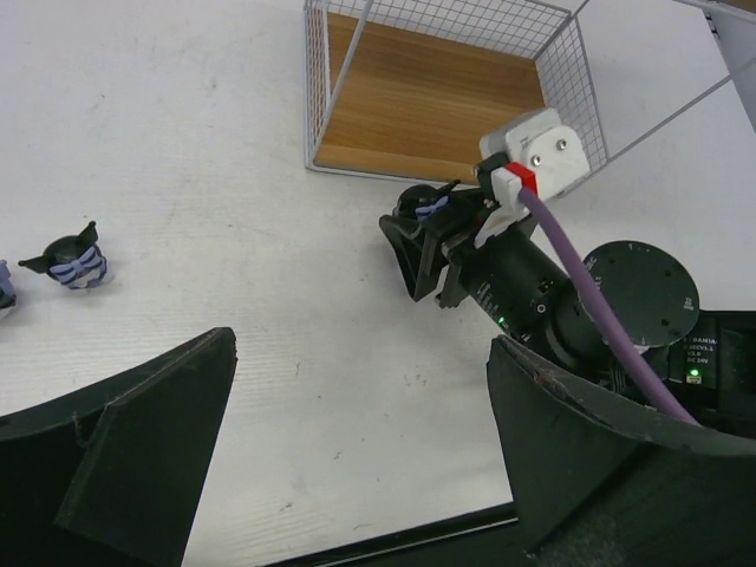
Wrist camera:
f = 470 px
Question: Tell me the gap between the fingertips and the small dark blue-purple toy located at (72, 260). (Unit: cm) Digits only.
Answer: 25.8

